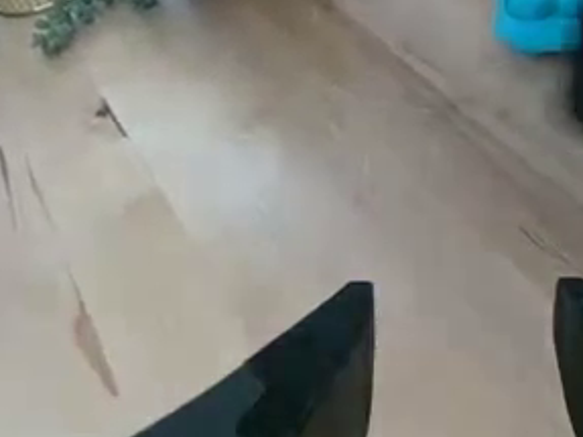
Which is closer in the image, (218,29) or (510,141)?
(510,141)

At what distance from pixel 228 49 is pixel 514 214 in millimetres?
185

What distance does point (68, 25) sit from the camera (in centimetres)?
39.5

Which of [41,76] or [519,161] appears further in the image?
[41,76]

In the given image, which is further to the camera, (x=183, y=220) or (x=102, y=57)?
(x=102, y=57)

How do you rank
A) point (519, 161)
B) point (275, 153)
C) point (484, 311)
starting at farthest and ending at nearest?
point (275, 153) > point (519, 161) > point (484, 311)

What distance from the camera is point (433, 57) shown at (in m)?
0.302

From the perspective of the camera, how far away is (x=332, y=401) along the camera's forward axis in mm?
69

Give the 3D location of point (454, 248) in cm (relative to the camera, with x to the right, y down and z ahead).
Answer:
(5.8, 1.1, 22.8)

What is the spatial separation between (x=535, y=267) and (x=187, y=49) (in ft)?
0.737

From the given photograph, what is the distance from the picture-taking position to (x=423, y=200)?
247mm

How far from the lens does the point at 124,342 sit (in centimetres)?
24.2

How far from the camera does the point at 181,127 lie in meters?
0.315

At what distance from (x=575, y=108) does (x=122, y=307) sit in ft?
0.581

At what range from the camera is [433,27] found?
31.8 cm

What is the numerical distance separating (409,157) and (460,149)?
0.021m

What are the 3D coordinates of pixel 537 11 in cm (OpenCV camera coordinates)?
(10.4, -8.8, 26.4)

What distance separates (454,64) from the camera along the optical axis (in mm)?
296

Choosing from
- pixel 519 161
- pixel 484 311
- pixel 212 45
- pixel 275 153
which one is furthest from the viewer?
pixel 212 45

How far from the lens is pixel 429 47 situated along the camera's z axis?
12.11 inches

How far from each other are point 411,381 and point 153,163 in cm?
15.8

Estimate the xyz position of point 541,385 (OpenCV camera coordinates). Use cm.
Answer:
(7.4, 5.0, 18.7)

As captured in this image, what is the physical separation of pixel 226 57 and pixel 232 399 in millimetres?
296
